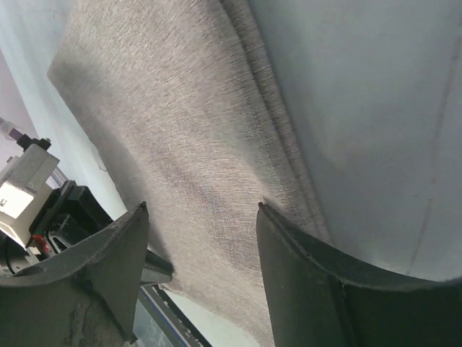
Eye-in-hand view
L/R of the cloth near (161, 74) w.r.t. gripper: Left
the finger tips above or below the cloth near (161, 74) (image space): Below
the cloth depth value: 6 in
